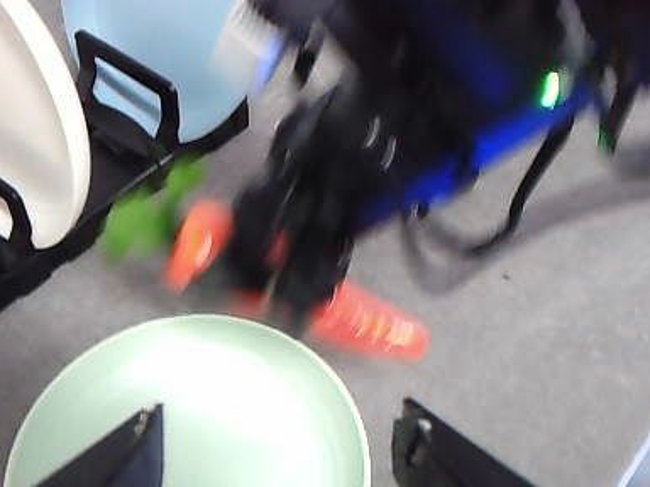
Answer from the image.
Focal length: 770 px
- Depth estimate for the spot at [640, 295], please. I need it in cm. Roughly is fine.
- about 54cm
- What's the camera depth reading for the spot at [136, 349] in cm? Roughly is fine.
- about 48cm
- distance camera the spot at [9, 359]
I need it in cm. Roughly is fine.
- about 49cm
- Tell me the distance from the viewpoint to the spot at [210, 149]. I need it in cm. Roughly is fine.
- about 61cm
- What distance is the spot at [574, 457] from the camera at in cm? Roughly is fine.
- about 46cm
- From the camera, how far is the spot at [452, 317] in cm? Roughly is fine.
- about 53cm
